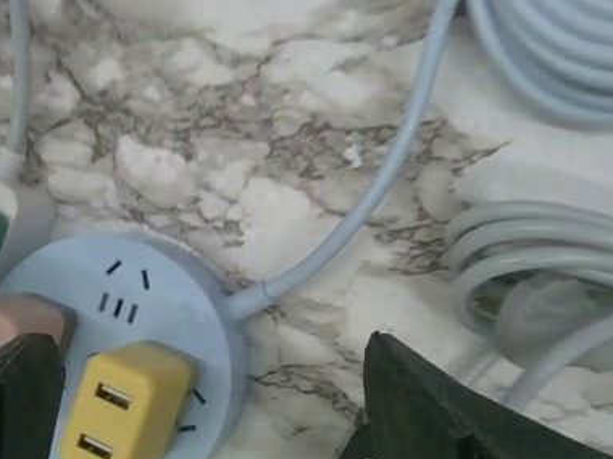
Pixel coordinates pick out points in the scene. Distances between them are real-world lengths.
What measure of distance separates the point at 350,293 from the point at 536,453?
0.198 m

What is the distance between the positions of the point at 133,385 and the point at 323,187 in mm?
114

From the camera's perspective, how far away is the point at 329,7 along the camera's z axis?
28.7cm

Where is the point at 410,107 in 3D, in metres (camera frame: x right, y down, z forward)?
(0.037, -0.045, 0.264)

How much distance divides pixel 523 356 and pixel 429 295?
0.164 feet

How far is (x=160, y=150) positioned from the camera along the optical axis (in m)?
0.294

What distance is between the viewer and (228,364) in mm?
257

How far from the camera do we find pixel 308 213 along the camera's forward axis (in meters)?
0.285

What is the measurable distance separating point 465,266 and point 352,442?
0.074 meters

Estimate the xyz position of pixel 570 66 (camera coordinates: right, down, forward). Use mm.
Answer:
(84, -52, 238)

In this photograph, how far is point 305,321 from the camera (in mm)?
284

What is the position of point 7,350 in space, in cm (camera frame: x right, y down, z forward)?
(-5.6, 2.3, 12.5)

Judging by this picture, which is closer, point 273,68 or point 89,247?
point 89,247

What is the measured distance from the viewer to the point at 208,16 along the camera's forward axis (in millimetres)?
293

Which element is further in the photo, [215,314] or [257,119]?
[257,119]

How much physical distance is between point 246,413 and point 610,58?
0.604ft

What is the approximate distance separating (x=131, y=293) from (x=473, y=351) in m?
0.134

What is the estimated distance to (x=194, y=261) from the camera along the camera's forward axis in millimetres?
279

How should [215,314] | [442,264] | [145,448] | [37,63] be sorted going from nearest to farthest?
[145,448] → [215,314] → [442,264] → [37,63]

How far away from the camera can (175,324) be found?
0.260 metres

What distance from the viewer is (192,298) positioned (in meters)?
0.260

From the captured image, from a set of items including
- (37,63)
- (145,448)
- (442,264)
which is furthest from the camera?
(37,63)

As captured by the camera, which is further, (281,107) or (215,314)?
(281,107)
